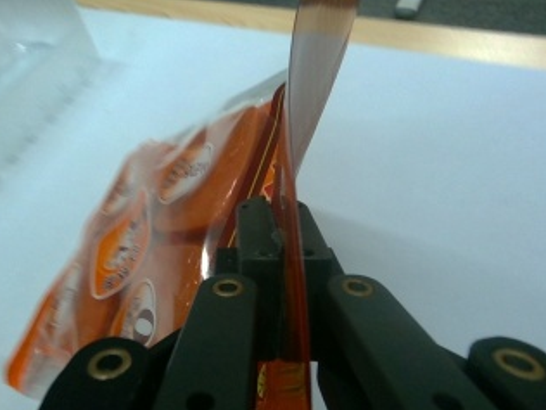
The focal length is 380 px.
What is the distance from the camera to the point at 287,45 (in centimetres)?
33.9

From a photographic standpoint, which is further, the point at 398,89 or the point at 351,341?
the point at 398,89

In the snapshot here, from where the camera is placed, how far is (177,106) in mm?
323

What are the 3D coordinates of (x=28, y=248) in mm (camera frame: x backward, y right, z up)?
(-269, -187, -33)

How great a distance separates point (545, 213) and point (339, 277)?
0.206 metres

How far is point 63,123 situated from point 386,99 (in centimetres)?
28.2

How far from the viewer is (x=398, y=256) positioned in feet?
0.751

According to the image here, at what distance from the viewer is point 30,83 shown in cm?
29.6

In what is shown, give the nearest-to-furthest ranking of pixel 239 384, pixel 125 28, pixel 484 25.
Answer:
pixel 239 384 < pixel 125 28 < pixel 484 25

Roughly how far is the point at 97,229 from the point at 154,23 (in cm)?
24.6

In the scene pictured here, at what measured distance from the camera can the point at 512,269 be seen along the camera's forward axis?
0.216 m

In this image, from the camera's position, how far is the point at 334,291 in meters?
0.072

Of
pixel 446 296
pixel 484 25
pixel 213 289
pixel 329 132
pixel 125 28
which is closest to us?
pixel 213 289

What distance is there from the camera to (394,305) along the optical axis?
6.8 cm

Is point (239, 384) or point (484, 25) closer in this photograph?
point (239, 384)

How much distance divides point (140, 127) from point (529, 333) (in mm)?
299

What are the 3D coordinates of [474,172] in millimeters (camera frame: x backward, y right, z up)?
(-249, 126, 21)

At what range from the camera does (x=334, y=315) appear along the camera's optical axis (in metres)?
0.069

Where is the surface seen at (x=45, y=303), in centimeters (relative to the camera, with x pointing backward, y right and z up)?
(-24.2, -15.5, -6.7)

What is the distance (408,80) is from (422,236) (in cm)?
13.0

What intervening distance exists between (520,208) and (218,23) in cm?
32.9

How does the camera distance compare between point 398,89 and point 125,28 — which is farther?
point 125,28

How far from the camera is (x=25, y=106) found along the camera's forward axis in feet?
0.980
